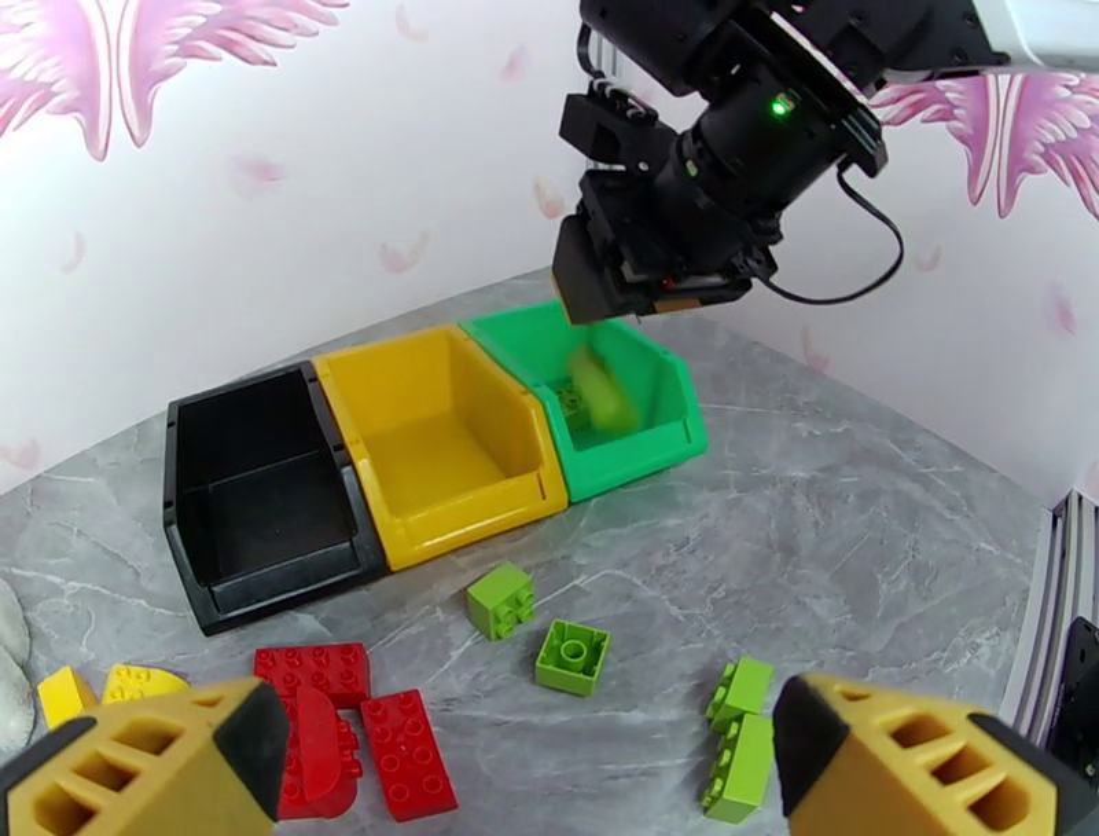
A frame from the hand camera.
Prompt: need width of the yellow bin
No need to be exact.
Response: 120 mm wide.

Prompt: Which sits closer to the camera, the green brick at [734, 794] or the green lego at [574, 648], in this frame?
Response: The green brick is in front.

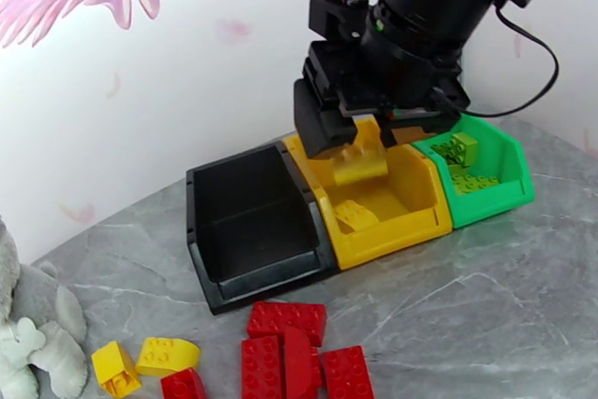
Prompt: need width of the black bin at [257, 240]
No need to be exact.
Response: 118 mm wide.

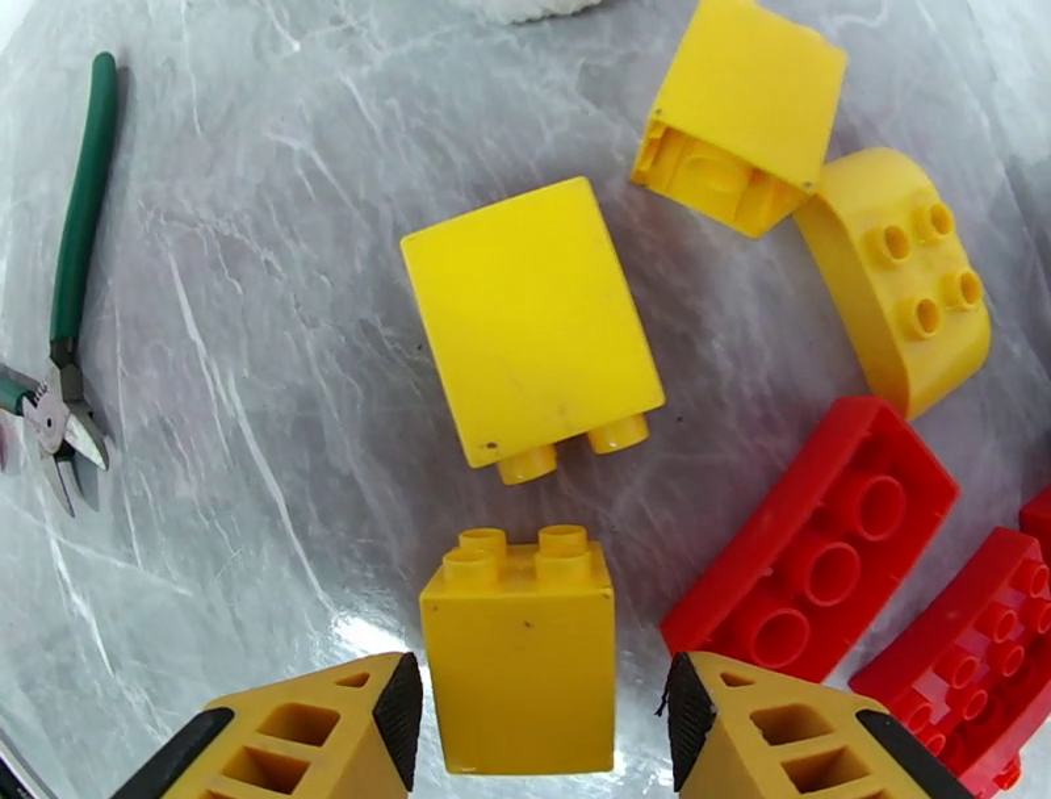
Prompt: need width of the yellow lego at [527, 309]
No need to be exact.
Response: 31 mm wide.

